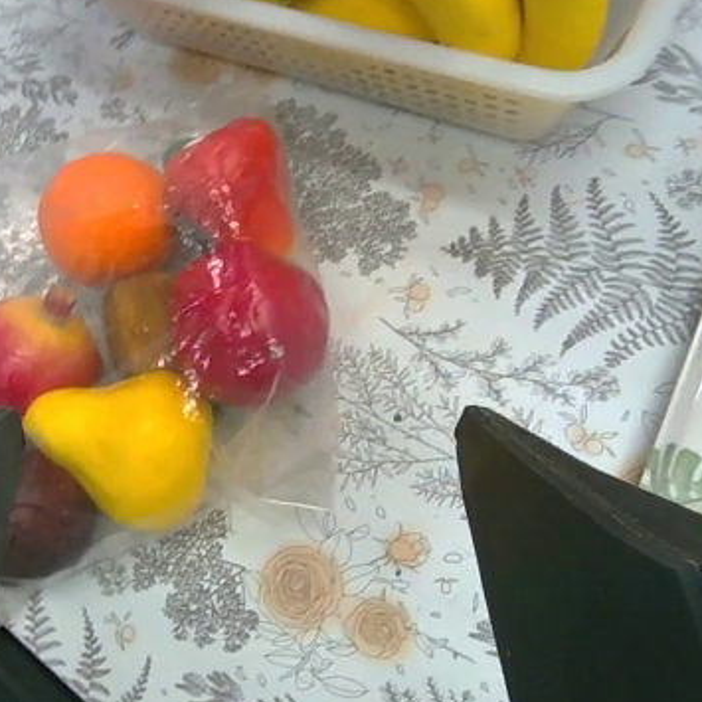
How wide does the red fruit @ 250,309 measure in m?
0.070

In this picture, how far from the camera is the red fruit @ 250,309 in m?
0.338

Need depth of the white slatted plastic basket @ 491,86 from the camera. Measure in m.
0.335

